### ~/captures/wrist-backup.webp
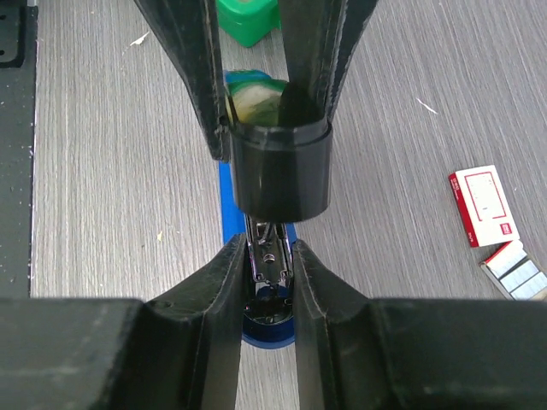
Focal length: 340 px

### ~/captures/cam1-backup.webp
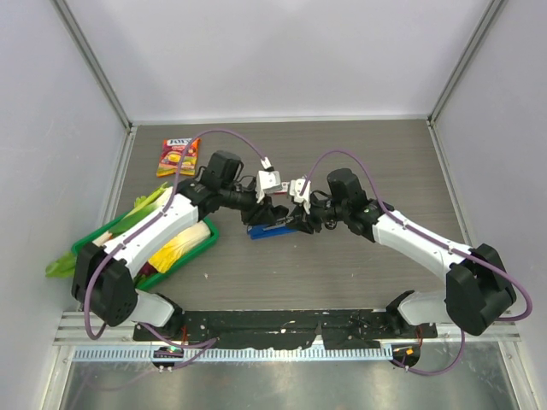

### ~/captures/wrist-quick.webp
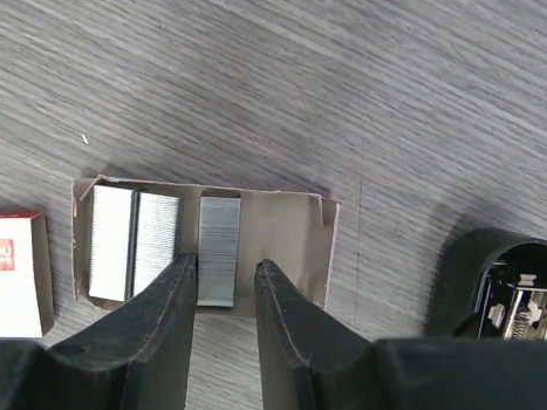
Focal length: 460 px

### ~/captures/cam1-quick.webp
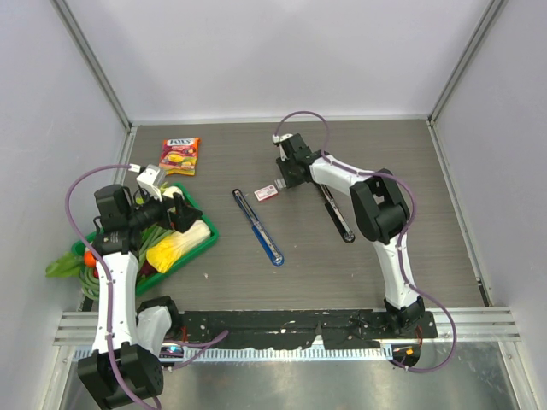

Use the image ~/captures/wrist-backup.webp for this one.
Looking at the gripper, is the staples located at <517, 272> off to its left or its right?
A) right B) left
A)
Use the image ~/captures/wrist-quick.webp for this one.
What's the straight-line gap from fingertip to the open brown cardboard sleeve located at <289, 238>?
0.9 inches
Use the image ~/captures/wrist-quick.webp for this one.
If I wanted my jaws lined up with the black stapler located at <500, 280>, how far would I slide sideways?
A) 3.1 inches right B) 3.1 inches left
A)
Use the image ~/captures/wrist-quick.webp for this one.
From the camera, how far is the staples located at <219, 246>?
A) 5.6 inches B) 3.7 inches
A)
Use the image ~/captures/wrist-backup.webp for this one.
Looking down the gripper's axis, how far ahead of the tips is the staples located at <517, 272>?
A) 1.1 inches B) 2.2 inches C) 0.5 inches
B)
